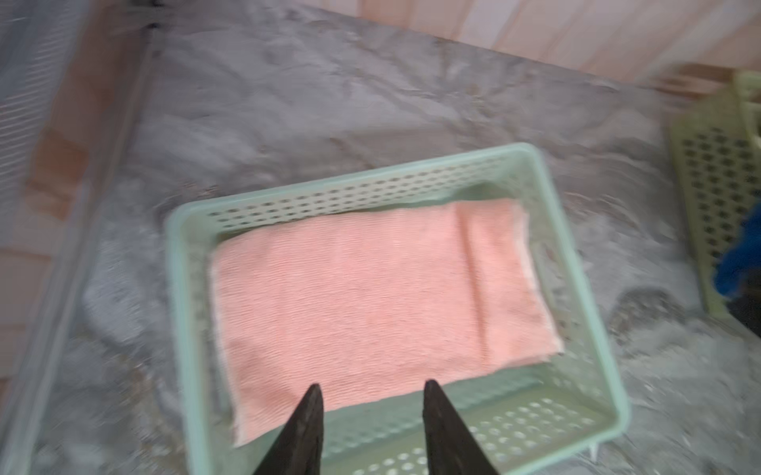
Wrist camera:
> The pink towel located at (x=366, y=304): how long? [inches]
It comes to about 12.0 inches.
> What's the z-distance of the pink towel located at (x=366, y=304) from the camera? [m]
It's about 0.278 metres away.
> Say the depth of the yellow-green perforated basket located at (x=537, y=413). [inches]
10.4 inches, roughly.
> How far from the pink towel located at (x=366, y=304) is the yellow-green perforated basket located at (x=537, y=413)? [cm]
I get 19.8 centimetres.
